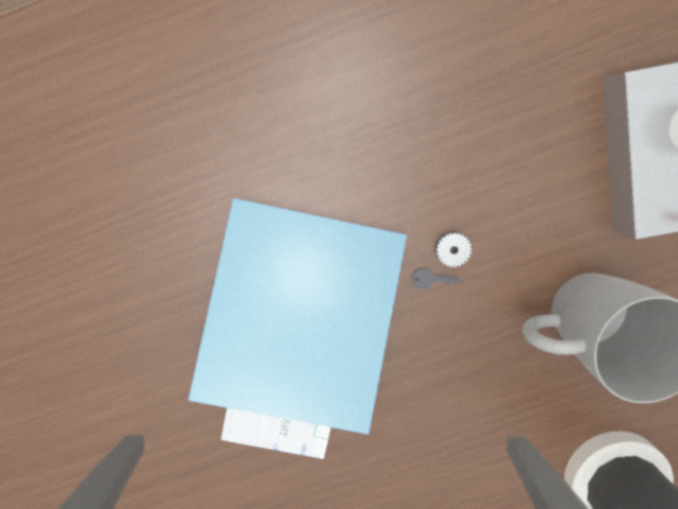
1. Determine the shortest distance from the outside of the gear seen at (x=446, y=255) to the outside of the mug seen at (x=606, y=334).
6.6 centimeters
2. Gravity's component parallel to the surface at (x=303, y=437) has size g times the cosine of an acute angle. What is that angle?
90°
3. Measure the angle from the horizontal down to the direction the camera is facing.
77°
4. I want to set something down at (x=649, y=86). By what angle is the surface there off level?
0°
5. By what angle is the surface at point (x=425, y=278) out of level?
0°
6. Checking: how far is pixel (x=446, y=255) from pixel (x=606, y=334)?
16.0 centimeters
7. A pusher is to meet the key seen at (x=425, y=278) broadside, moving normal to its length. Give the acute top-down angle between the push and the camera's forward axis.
5°
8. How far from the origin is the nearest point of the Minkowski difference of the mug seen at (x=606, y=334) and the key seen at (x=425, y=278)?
5.9 centimeters
